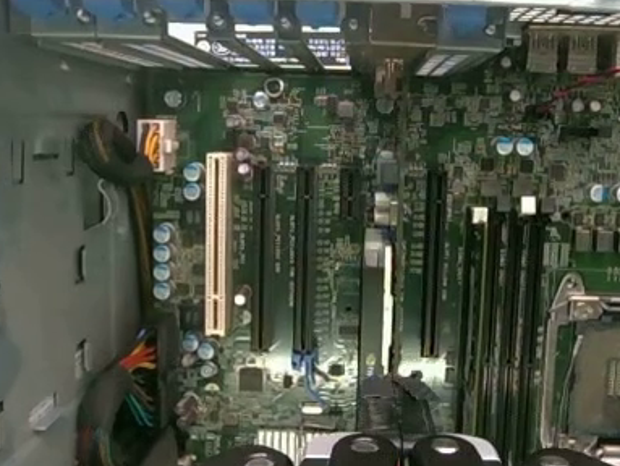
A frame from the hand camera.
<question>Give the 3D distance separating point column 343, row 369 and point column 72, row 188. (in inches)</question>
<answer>6 inches.</answer>
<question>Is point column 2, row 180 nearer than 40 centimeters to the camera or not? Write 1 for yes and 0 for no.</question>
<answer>1</answer>
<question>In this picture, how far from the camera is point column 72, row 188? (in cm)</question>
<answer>25 centimeters.</answer>
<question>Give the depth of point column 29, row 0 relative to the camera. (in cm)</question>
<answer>18 centimeters.</answer>
